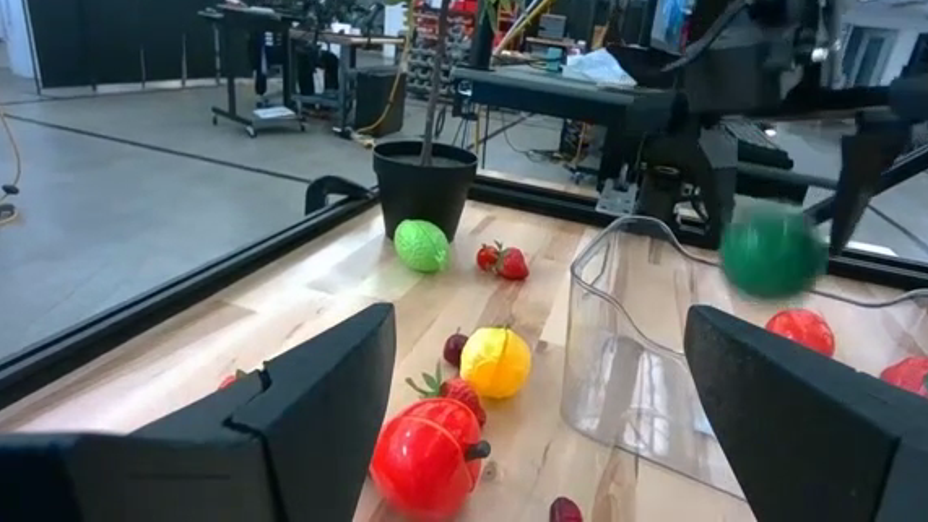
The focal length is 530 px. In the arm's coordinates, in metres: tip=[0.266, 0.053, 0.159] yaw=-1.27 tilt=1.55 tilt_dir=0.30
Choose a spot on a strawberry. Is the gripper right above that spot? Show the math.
Strawberry: at (452, 389)
Going straight down, the gripper lands: below the picture
Gap right in the picture ~ -0.019 m
Gap up in the picture ~ 0.170 m
Picture right, in the arm's axes = (cos(yaw), sin(yaw)) = (cos(-1.27), sin(-1.27)) = (0.296, -0.955)
Picture up, in the arm's axes = (-sin(yaw), cos(yaw)) = (0.955, 0.296)
Move = gap right * picture right + gap up * picture up = -0.019 * (0.296, -0.955) + 0.170 * (0.955, 0.296) = (0.157, 0.068) m
New position = tip + move = (0.266, 0.053) + (0.157, 0.068) = (0.423, 0.121) m
Distance to move = sqrt(0.157**2 + 0.068**2) = 0.171 m
Lined up (within 0.02 m)? 0.171 >= 0.02, so no
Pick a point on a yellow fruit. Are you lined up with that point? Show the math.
Yellow fruit: at (496, 352)
Going straight down, the gripper lands: below the picture
Gap right in the picture ~ 0.007 m
Gap up in the picture ~ 0.216 m
Picture right, in the arm's axes = (cos(yaw), sin(yaw)) = (cos(-1.27), sin(-1.27)) = (0.296, -0.955)
Picture up, in the arm's axes = (-sin(yaw), cos(yaw)) = (0.955, 0.296)
Move = gap right * picture right + gap up * picture up = 0.007 * (0.296, -0.955) + 0.216 * (0.955, 0.296) = (0.208, 0.057) m
New position = tip + move = (0.266, 0.053) + (0.208, 0.057) = (0.474, 0.110) m
Distance to move = sqrt(0.208**2 + 0.057**2) = 0.216 m
Lined up (within 0.02 m)? 0.216 >= 0.02, so no
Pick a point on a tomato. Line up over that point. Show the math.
Tomato: at (795, 324)
Going straight down, the gripper lands: below the picture
Gap right in the picture ~ 0.249 m
Gap up in the picture ~ 0.273 m
Picture right, in the arm's axes = (cos(yaw), sin(yaw)) = (cos(-1.27), sin(-1.27)) = (0.296, -0.955)
Picture up, in the arm's axes = (-sin(yaw), cos(yaw)) = (0.955, 0.296)
Move = gap right * picture right + gap up * picture up = 0.249 * (0.296, -0.955) + 0.273 * (0.955, 0.296) = (0.334, -0.157) m
New position = tip + move = (0.266, 0.053) + (0.334, -0.157) = (0.600, -0.104) m
Distance to move = sqrt(0.334**2 + (-0.157)**2) = 0.369 m
Lined up to begin with (within 0.02 m)? 0.369 >= 0.02, so no
